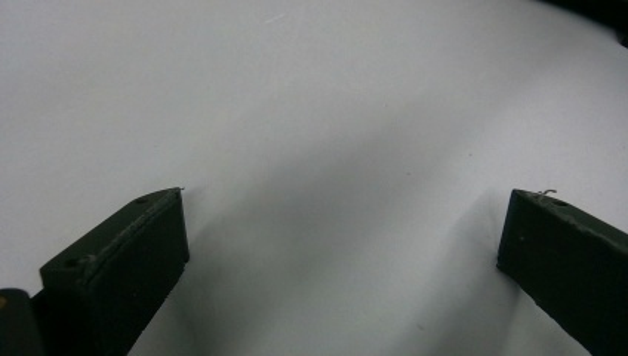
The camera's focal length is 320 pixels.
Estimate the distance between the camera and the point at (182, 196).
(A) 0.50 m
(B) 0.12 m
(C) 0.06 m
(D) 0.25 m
B
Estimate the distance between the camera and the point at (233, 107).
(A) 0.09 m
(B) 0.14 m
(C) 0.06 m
B
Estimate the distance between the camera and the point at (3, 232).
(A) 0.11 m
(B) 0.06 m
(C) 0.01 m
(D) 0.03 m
A
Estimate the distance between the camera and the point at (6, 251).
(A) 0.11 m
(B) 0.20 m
A
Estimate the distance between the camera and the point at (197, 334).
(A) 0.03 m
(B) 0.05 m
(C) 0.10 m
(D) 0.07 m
C
